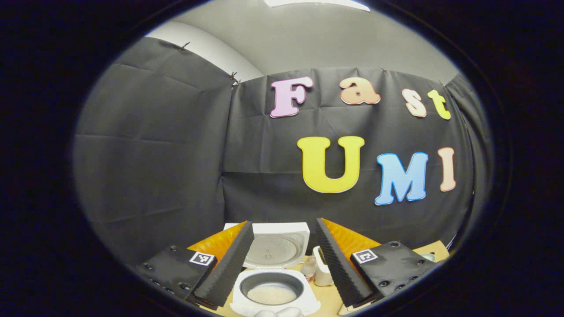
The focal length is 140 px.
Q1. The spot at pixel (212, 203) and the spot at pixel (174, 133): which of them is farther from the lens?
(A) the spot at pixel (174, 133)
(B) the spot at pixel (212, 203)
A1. (B)

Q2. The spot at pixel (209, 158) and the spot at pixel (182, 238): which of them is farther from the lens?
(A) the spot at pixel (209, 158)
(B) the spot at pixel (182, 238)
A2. (A)

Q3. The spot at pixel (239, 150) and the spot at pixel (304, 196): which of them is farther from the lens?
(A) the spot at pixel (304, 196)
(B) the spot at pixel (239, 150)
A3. (B)

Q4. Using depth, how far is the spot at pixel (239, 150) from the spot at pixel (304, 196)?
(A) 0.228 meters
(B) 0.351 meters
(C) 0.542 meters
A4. (C)

